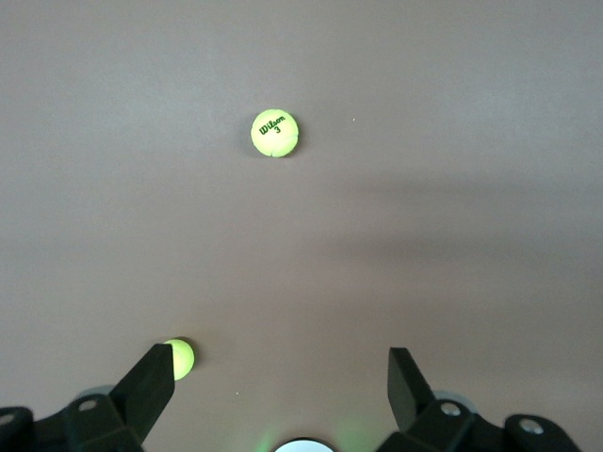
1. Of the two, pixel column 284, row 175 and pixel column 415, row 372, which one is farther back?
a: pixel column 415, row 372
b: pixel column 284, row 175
b: pixel column 284, row 175
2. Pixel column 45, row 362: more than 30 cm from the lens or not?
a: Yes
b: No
a: Yes
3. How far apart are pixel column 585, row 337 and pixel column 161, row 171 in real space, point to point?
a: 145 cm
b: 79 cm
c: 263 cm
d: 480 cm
b: 79 cm
